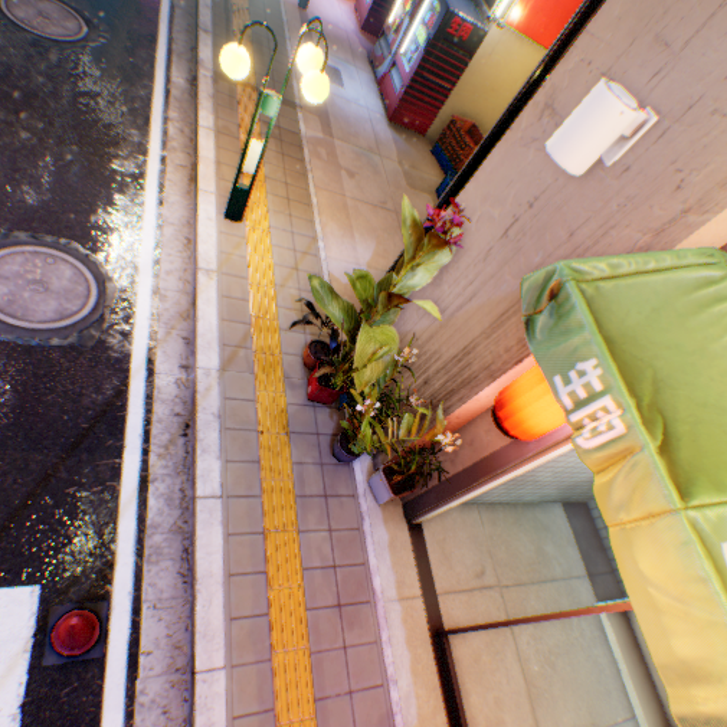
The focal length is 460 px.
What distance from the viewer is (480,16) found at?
29.6 ft

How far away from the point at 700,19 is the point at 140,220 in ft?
17.9

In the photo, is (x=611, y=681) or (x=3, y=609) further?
(x=611, y=681)

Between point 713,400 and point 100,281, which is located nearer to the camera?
point 713,400

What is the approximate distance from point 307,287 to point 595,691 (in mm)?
5783

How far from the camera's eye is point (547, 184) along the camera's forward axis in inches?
137

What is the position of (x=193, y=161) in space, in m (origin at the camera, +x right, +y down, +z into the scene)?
(-2.42, -2.82, 6.73)

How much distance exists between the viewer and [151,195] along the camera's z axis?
6037 mm

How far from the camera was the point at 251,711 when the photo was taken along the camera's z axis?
331 centimetres

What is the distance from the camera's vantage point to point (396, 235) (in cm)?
779

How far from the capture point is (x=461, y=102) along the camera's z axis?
9711 millimetres

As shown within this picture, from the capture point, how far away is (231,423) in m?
4.56

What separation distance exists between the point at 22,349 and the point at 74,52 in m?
5.07

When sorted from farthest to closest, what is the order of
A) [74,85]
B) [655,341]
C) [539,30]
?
[539,30], [74,85], [655,341]

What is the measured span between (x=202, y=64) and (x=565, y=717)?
1020 cm

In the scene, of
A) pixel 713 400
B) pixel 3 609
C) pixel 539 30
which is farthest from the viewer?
pixel 539 30

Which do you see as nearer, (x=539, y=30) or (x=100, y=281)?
(x=100, y=281)

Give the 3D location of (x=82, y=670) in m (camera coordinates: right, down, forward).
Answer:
(-2.07, 2.27, 3.15)

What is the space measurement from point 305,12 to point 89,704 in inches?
504

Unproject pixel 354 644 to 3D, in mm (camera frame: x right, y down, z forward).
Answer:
(-80, 2535, 3938)

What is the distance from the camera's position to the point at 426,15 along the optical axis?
9314 mm

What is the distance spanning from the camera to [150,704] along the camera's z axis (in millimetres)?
3207

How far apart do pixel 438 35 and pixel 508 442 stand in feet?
26.3
